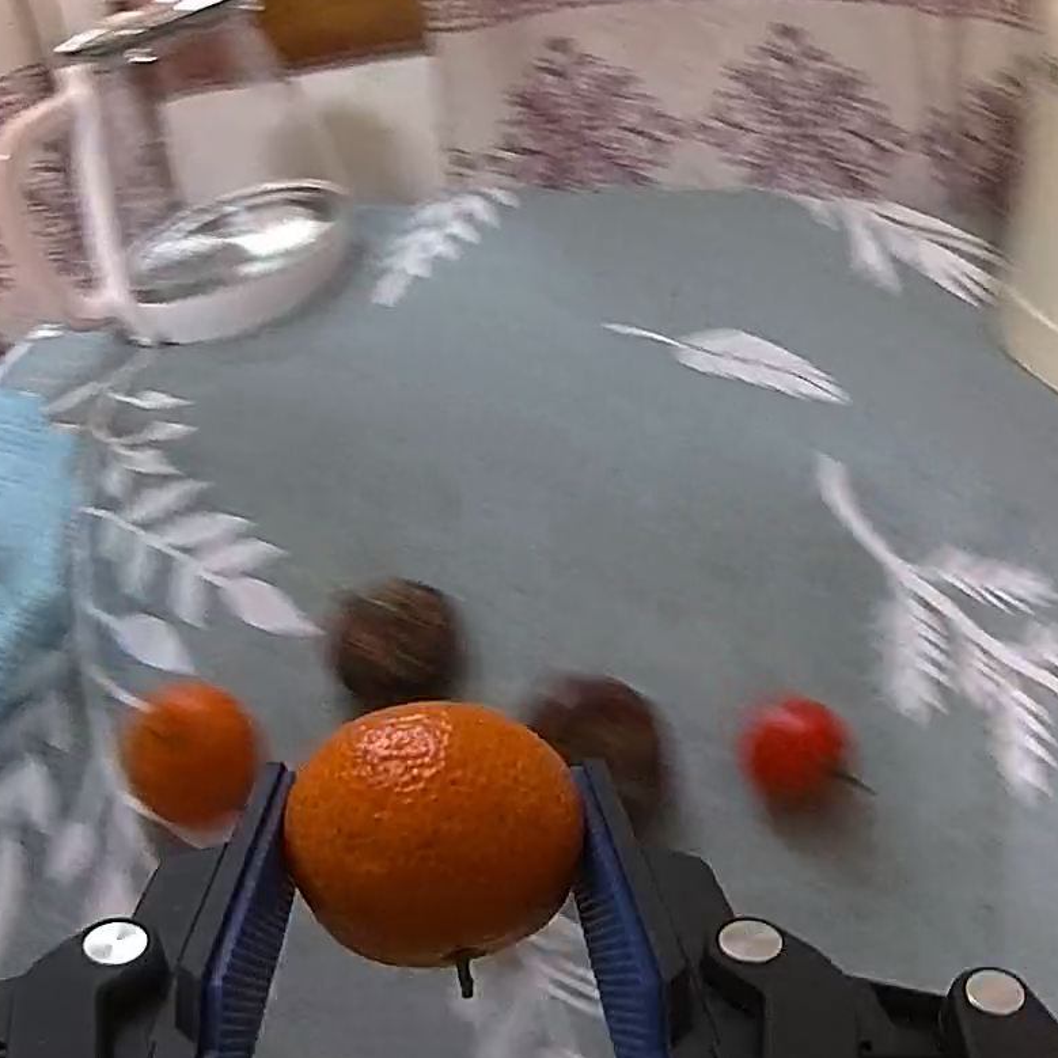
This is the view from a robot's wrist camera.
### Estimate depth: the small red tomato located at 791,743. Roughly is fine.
About 19 cm.

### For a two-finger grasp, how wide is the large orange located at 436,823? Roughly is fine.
About 4 cm.

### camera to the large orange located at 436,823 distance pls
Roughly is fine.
About 10 cm.

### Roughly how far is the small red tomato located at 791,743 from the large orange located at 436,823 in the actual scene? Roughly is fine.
About 13 cm.

